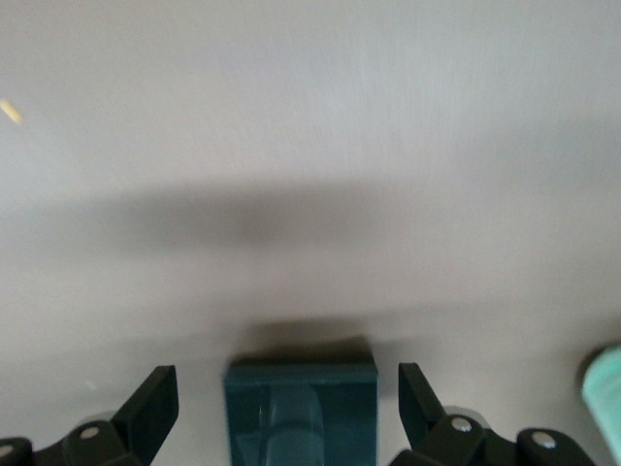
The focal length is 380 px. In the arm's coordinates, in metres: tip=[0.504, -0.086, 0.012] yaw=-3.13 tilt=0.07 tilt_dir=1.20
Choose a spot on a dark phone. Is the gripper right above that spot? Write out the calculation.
Dark phone: at (301, 417)
Where the gripper would land: (288, 371)
Error right in the picture ≈ 0.006 m
Error up in the picture ≈ -0.016 m
Picture right, in the arm's axes = (cos(yaw), sin(yaw)) = (cos(-3.13), sin(-3.13)) = (-1.000, -0.012)
Picture up, in the arm's axes = (-sin(yaw), cos(yaw)) = (0.012, -1.000)
Move = error right × picture right + error up × picture up = 0.006 × (-1.000, -0.012) + (-0.016) × (0.012, -1.000) = (-0.006, 0.016) m
Target = tip + move = (0.504, -0.086) + (-0.006, 0.016) = (0.498, -0.070) m
Distance to move = √((-0.006)² + 0.016²) = 0.017 m
Lined up (within 0.02 m)? 0.017 < 0.02, so yes
